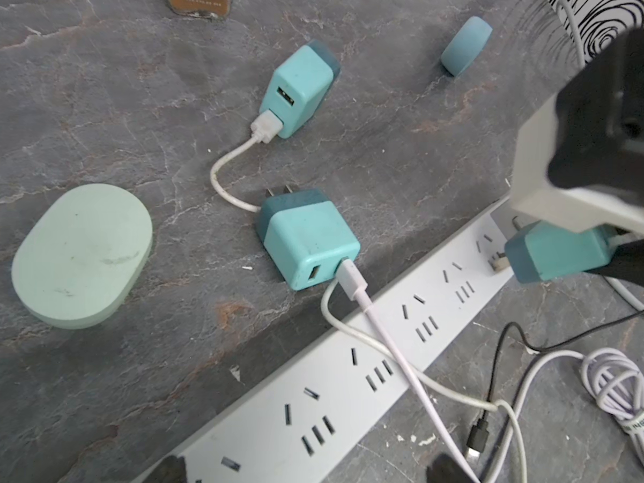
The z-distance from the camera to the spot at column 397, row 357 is 0.178 m.
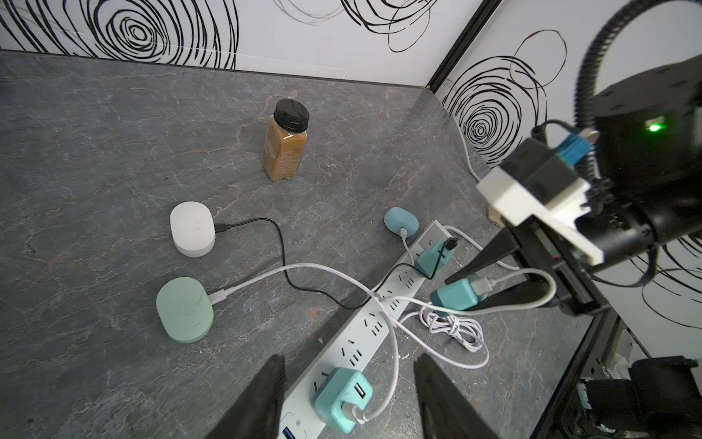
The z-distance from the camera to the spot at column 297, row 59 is 0.536 m.
